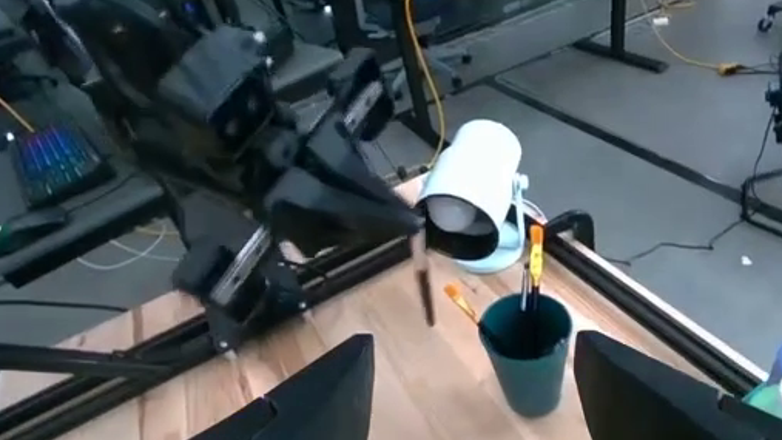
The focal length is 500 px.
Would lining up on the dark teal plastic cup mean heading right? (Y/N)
Y.

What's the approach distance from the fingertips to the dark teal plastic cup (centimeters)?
32.3

